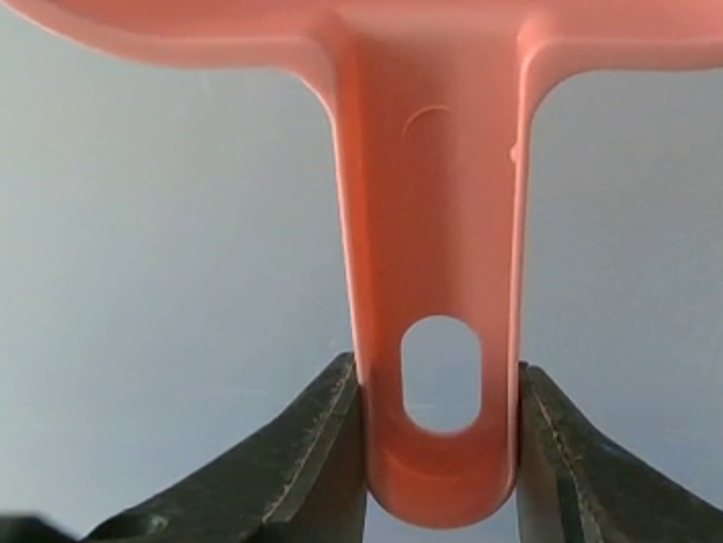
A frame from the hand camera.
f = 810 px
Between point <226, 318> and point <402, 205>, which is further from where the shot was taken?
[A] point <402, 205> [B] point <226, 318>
[B] point <226, 318>
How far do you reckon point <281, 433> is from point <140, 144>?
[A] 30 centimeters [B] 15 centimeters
[A] 30 centimeters
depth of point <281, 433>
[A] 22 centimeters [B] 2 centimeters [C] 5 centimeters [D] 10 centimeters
[D] 10 centimeters
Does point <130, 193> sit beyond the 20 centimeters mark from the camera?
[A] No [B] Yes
[B] Yes
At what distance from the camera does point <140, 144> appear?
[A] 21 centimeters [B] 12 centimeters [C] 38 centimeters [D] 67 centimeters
[C] 38 centimeters
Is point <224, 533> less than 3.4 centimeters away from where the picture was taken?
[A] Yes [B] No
[B] No
